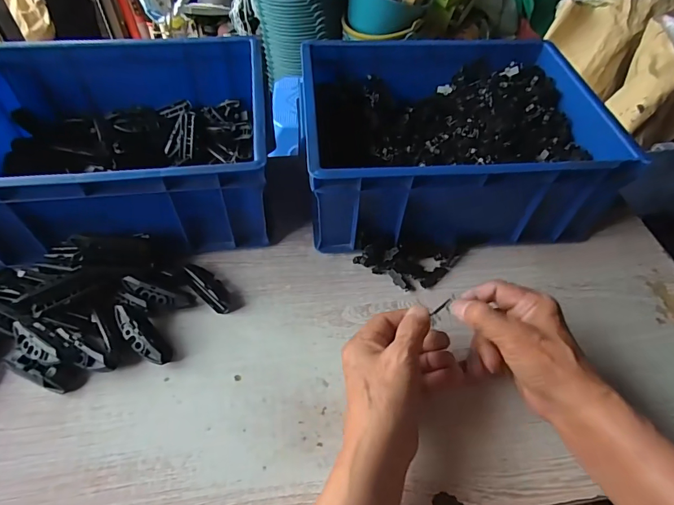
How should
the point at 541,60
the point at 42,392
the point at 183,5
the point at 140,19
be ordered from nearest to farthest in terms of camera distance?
1. the point at 42,392
2. the point at 541,60
3. the point at 183,5
4. the point at 140,19

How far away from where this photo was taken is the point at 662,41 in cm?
111.1

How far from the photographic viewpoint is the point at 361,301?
1.465 ft

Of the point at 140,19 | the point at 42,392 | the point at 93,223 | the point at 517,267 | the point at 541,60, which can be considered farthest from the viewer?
the point at 140,19

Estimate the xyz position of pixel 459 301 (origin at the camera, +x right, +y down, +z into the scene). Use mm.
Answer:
(108, 43, 366)

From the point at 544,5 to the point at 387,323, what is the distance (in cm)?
224.3

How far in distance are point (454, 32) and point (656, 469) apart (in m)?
1.921

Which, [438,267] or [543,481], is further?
[438,267]

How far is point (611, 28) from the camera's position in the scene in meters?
1.316

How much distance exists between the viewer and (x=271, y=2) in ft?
4.497

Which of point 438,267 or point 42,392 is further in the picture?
point 438,267

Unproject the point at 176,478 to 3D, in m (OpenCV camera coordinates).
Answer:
(-0.130, 0.184, 0.338)

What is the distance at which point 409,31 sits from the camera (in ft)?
4.519

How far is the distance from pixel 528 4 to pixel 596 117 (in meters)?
1.929

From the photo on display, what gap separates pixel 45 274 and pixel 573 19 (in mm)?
1589

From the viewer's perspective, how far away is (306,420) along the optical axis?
1.216ft

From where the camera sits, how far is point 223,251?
483 mm

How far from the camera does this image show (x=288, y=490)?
13.21 inches

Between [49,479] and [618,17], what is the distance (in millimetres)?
1744

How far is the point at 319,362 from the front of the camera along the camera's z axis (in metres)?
0.406

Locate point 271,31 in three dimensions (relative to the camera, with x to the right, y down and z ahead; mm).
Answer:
(-225, -759, 1425)

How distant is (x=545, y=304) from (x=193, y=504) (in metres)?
0.330

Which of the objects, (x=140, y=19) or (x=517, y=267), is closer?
(x=517, y=267)
